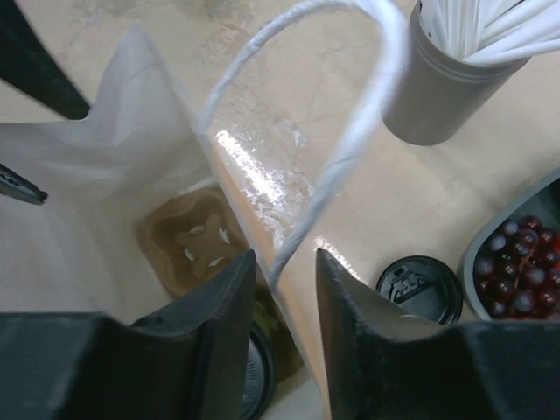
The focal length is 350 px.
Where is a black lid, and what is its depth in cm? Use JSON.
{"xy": [418, 283], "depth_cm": 37.4}
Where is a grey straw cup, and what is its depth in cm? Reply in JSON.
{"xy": [442, 89], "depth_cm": 30.6}
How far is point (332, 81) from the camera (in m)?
0.441
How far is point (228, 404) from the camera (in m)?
0.086
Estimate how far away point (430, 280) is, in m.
0.374
